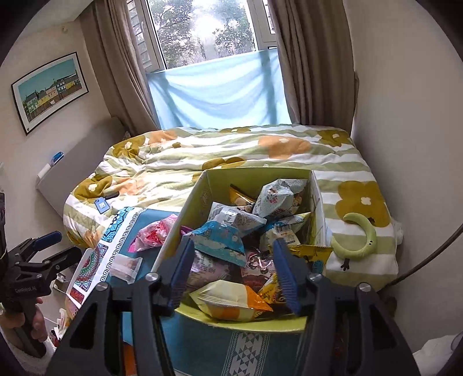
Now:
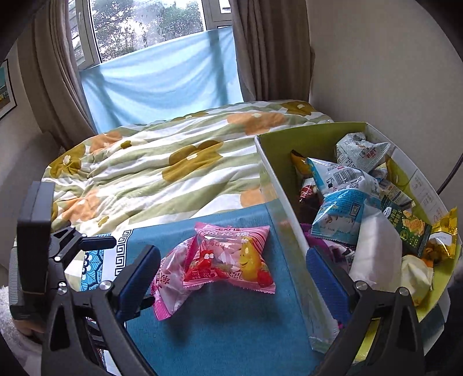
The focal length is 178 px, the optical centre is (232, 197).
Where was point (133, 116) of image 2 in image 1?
[192, 119]
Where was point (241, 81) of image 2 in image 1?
[287, 103]
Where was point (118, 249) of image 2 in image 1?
[133, 216]
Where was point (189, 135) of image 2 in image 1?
[224, 149]
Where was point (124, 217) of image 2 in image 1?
[155, 201]
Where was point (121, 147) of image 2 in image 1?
[173, 146]
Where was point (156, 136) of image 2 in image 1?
[201, 143]
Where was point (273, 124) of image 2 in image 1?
[296, 151]
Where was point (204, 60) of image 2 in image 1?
[256, 78]
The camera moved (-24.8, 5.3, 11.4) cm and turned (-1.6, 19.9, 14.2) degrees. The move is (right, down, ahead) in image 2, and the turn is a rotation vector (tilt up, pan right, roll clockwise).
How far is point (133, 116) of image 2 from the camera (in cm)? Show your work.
Match in image 1: (192, 119)
Lens distortion: too large to triangulate
Depth ≈ 114.4 cm
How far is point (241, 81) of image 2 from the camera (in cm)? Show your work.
Match in image 1: (287, 103)
Lens distortion: too large to triangulate
Depth ≈ 108.7 cm
